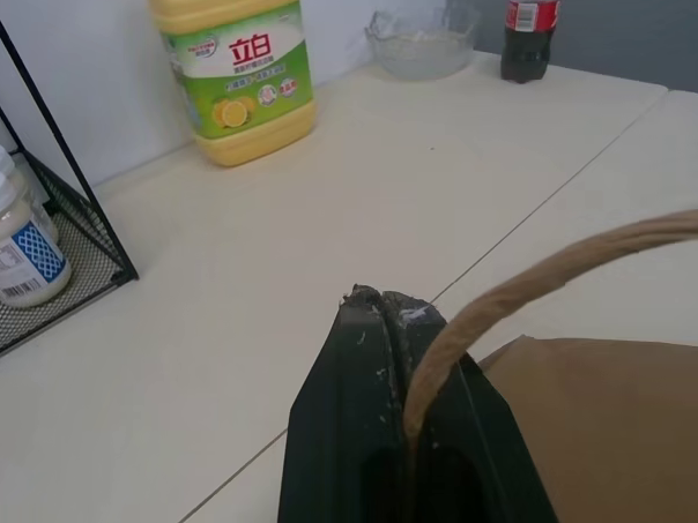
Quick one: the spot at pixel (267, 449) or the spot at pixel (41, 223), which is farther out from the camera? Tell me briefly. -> The spot at pixel (41, 223) is further.
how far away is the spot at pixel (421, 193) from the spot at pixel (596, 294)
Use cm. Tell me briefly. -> It comes to 17.9cm.
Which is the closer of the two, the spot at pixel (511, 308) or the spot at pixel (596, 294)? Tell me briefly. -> The spot at pixel (511, 308), by the look of it.
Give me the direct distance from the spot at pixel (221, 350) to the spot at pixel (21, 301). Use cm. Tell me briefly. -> Close to 17.9cm.
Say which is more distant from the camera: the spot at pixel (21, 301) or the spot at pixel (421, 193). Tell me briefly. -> Looks like the spot at pixel (421, 193).
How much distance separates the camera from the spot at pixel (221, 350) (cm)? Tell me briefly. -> It's roughly 31.6cm from the lens.
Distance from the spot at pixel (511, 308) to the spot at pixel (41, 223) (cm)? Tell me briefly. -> I get 40.6cm.
